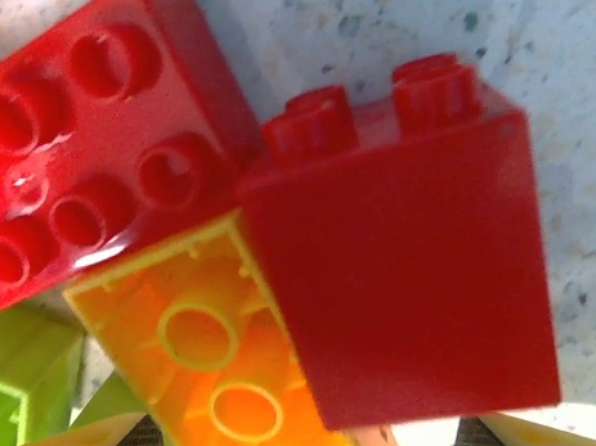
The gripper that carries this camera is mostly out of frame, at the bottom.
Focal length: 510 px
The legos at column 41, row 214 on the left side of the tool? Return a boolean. True
